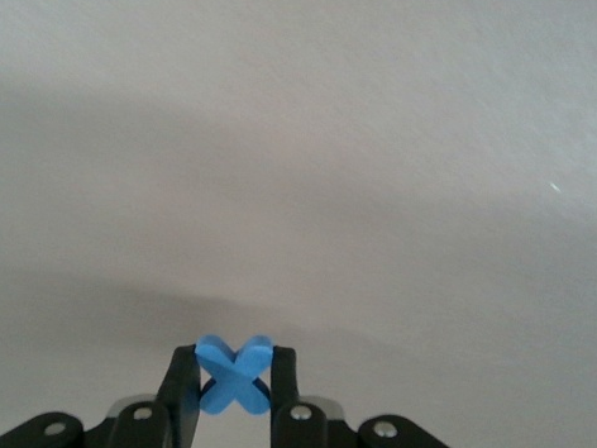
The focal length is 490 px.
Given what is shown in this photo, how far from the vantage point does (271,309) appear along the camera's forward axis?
0.660 ft

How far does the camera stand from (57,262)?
0.191 meters

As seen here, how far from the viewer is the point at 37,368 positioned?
201 mm

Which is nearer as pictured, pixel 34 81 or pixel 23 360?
pixel 34 81

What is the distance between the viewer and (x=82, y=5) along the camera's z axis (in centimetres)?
17.0

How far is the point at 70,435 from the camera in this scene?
0.106 meters

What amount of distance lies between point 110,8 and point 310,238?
0.114 meters

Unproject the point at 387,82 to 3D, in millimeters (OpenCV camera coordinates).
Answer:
(33, -53, 184)

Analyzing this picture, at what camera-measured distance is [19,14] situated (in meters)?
0.170

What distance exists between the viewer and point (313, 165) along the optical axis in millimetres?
189

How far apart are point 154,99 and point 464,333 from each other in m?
0.156

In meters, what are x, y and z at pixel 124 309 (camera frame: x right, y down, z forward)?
(-0.071, 0.035, 0.197)

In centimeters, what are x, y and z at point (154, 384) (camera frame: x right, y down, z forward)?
(-6.1, 6.8, 20.5)

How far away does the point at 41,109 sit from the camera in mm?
178

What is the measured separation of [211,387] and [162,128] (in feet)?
0.313

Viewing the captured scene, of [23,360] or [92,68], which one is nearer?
[92,68]

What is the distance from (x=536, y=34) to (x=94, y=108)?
0.167m

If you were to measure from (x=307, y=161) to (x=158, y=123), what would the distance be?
2.31 inches

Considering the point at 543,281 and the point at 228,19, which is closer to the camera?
the point at 228,19

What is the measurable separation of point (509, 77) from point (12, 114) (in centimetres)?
18.8

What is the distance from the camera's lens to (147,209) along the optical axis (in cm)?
18.9
